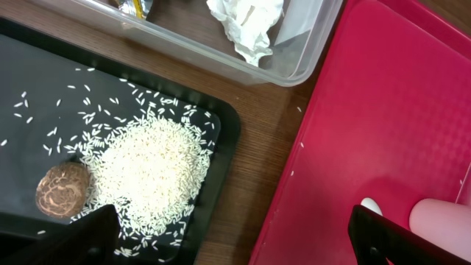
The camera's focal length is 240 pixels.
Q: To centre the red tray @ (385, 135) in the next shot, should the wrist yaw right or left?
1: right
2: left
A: 1: right
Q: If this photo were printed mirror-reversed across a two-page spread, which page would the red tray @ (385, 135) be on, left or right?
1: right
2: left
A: 2: left
